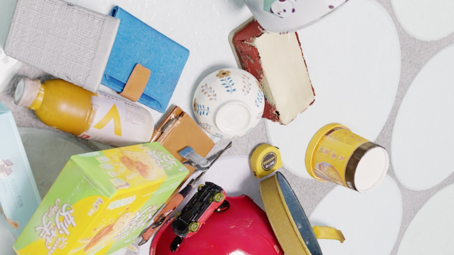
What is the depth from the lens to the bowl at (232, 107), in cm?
77.2
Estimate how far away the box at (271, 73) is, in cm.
80.6
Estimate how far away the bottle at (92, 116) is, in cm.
67.3
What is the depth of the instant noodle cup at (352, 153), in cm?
95.6
